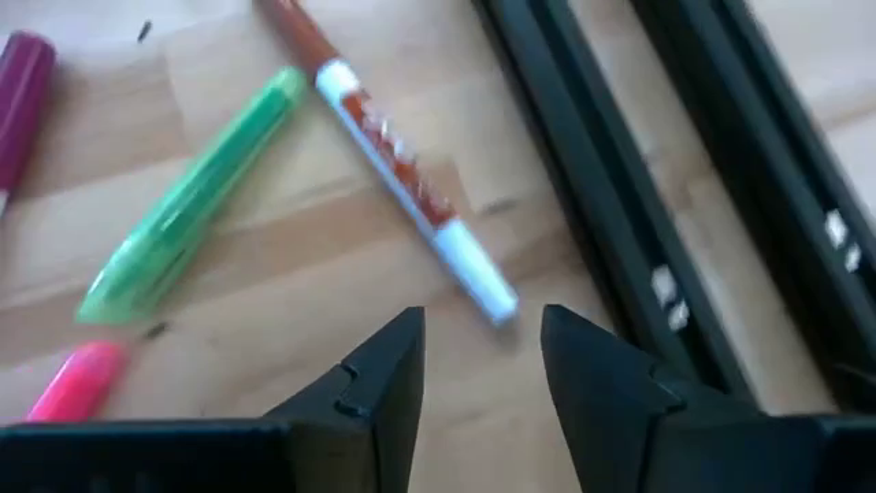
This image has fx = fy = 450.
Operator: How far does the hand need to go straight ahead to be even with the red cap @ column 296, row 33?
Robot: roughly 59 millimetres
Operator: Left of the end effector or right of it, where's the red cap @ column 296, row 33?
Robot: left
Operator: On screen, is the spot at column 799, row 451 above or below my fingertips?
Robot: below
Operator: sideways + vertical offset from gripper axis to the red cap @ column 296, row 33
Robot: 57 millimetres left and 70 millimetres up
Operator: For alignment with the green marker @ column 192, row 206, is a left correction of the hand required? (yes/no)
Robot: yes
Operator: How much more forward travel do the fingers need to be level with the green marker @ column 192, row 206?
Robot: roughly 23 millimetres
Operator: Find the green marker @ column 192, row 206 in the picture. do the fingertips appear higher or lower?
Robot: lower
